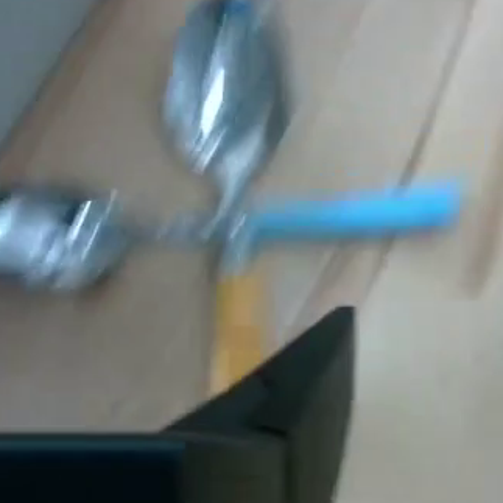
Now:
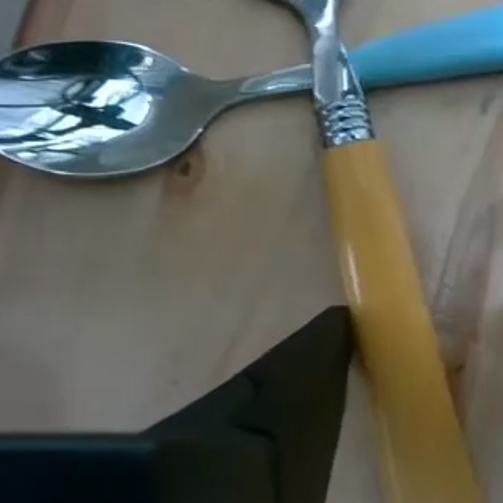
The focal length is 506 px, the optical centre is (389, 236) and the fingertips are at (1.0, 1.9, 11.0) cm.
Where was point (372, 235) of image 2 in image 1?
[240, 349]
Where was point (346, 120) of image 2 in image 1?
[235, 258]
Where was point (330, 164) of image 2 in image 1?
[219, 291]
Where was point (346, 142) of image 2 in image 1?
[232, 276]
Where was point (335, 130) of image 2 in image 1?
[227, 264]
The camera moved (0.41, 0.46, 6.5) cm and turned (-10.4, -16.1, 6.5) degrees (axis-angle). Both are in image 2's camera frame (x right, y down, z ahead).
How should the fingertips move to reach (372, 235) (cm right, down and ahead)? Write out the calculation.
In image 1: (240, 349)
Lens distortion: too large to triangulate
Depth ≈ 9.9 cm
Right of the camera = (x - centre x) × depth / focal length = (372 - 389) × 9.9 / 506 = -0.3 cm
Down from the camera = (y - centre y) × depth / focal length = (235 - 236) × 9.9 / 506 = 0.0 cm
Offset = (right, down, depth) - fingertips = (-0.3, 0.0, 9.9) - (1.0, 1.9, 11.0) = (-1.3, -1.9, -1.1) cm
If I closed now, would that point be between the fingertips? no
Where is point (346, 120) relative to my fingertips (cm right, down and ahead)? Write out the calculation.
In image 1: (235, 258)
Lens distortion: small
Without the rotation = (235, 258) rotated by (10.4, 16.1, -6.5) degrees = (379, 175)
Shift in y = 175 - 120 = 55 px
Pixels from centre = 175 - 236 = -61 px
Depth = (focal length × move down - pixels from centre × move ahead) / shift = (506 × 0.46 - (-61) × 6.5) / 55 = (232.76 - (-396.5)) / 55 = 629.26 / 55 = 11.4 cm
Right of the camera = (x - centre x) × depth / focal length = (346 - 389) × 11.4 / 506 = -1.0 cm
Down from the camera = (y - centre y) × depth / focal length = (120 - 236) × 11.4 / 506 = -2.6 cm
Offset = (right, down, depth) - fingertips = (-1.0, -2.6, 11.4) - (1.0, 1.9, 11.0) = (-2.0, -4.5, 0.4) cm
If I closed now, would that point be between the fingertips? no
